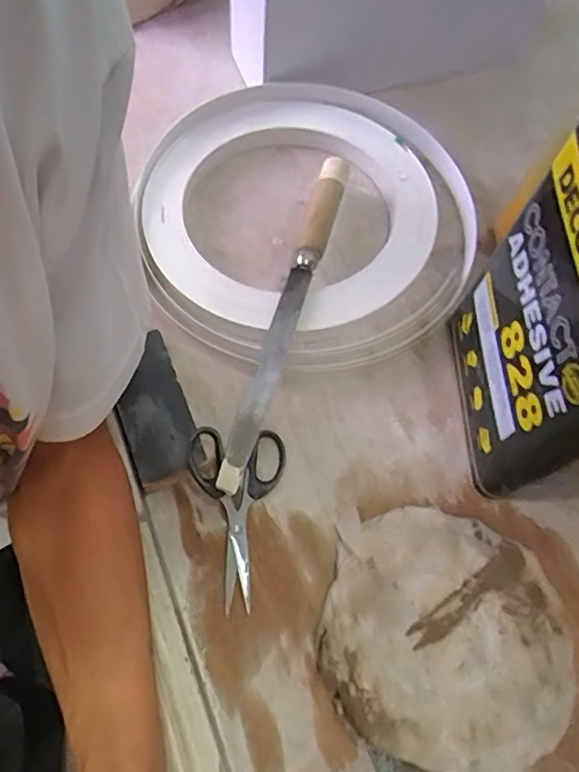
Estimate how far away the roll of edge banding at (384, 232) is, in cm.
52.1
